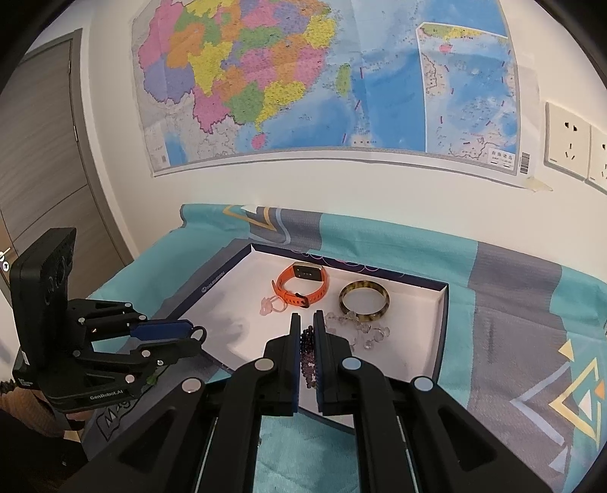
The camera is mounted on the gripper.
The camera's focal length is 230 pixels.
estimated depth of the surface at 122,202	38 inches
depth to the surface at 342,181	14 inches
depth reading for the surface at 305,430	6 inches
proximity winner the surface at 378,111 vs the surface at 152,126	the surface at 378,111
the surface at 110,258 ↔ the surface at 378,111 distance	61 inches
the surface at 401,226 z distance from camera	13 inches
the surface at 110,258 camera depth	42 inches
